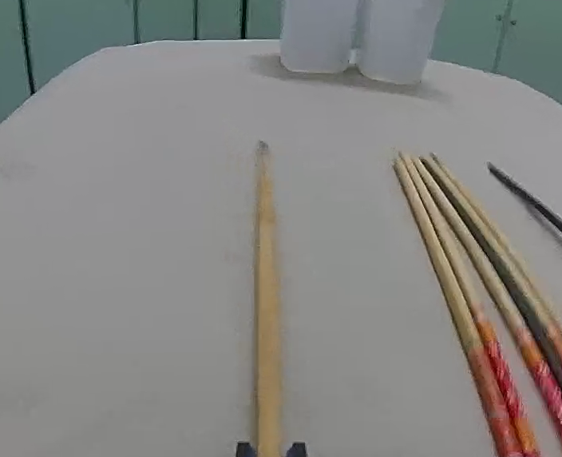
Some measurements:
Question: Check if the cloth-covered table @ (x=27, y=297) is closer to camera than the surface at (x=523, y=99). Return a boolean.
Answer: true

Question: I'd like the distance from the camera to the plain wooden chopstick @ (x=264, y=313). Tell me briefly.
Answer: 17.2 cm.

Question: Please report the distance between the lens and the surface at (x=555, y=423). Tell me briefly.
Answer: Maybe 14.2 cm.

